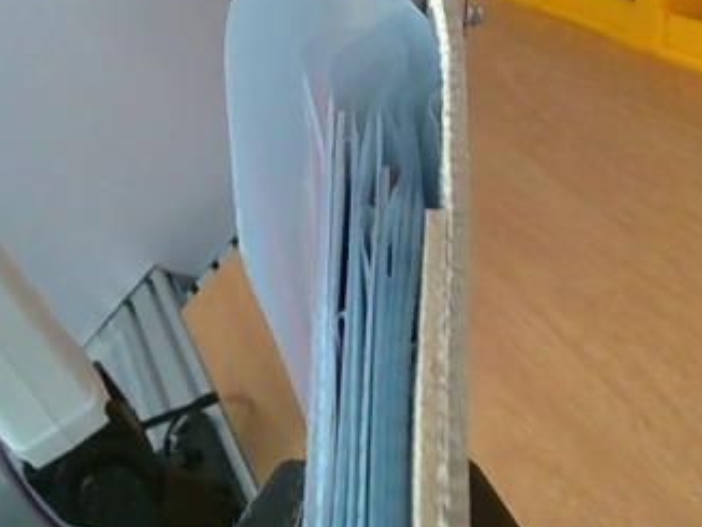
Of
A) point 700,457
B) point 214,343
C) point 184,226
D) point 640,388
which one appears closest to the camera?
point 700,457

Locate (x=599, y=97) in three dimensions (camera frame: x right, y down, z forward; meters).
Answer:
(0.165, -0.110, 0.550)

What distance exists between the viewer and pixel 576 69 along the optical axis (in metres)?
0.58

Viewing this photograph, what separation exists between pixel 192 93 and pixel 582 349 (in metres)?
0.44

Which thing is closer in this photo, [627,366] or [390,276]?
[390,276]

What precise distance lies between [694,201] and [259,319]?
353 mm

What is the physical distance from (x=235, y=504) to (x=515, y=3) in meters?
0.43

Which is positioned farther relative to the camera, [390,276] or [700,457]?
[700,457]

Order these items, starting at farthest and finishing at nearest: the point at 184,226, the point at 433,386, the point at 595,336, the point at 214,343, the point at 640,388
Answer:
the point at 184,226, the point at 214,343, the point at 595,336, the point at 640,388, the point at 433,386

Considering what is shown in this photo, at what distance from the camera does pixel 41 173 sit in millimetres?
740

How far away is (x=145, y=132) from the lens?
75.7 cm

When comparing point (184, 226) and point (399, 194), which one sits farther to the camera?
point (184, 226)

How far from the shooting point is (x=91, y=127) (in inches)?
28.99

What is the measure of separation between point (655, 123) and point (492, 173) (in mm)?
119

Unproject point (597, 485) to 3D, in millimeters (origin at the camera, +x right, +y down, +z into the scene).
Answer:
(122, 109, 424)

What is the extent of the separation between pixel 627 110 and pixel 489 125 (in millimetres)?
111

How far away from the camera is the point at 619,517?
40.8cm

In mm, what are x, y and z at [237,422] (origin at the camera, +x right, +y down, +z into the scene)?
(-83, 117, 639)

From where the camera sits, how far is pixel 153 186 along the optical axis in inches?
30.99

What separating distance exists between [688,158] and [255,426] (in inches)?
13.73

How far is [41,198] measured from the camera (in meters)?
0.75

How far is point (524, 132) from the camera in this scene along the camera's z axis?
0.58 metres

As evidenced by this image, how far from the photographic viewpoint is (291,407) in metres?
0.61
